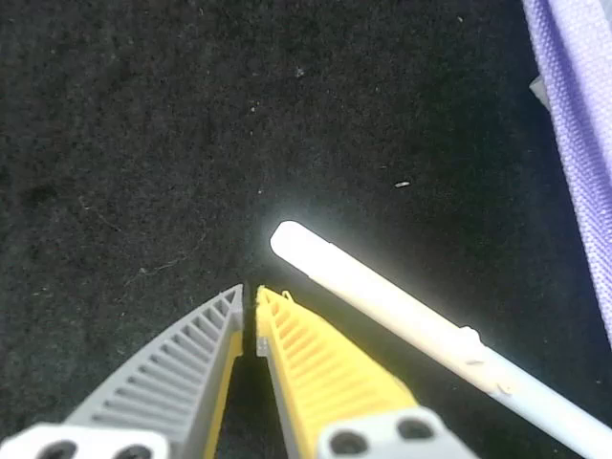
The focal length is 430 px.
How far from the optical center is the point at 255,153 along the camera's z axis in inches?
5.59

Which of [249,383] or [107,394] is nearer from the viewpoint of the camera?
[107,394]

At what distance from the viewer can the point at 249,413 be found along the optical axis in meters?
0.14

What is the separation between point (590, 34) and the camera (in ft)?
0.41

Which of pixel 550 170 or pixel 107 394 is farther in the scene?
pixel 550 170

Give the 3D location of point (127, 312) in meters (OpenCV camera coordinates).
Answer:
(-0.052, 0.027, 0.135)

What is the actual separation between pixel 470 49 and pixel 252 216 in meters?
0.09

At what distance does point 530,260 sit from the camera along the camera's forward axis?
14.6cm

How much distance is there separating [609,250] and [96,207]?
158mm

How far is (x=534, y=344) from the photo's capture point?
0.471 ft

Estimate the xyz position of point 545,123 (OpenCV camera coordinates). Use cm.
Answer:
(8.6, -3.4, 15.0)

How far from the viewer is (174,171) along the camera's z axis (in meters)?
0.14

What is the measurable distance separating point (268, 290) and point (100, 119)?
0.250 feet

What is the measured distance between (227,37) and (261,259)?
7.4 centimetres

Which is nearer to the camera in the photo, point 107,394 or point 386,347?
point 107,394

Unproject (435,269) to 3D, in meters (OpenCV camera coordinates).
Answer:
(0.046, 0.015, 0.143)

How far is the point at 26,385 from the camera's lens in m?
0.13

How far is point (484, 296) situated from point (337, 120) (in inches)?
2.98

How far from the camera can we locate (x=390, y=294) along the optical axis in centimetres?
13.2

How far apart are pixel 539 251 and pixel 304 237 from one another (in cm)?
8.0

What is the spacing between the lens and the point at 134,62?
14.1 cm
